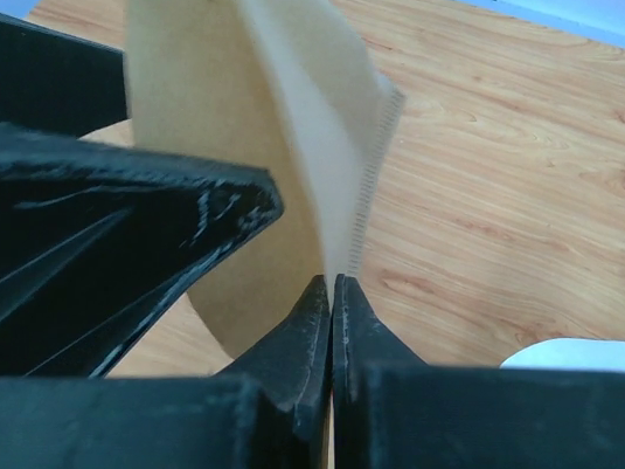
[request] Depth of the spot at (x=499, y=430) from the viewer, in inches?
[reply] The spot at (x=499, y=430) sits 1.2in from the camera.
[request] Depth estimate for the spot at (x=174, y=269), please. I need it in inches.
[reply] The camera sees the spot at (x=174, y=269) at a depth of 4.3in.
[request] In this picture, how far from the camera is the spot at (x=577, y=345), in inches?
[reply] The camera is separated from the spot at (x=577, y=345) by 8.0in.
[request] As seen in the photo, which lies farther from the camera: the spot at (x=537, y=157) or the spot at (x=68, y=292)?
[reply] In this photo, of the spot at (x=537, y=157) and the spot at (x=68, y=292), the more distant one is the spot at (x=537, y=157).
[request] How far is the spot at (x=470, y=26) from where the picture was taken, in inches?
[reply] The z-distance from the camera to the spot at (x=470, y=26) is 22.0in.
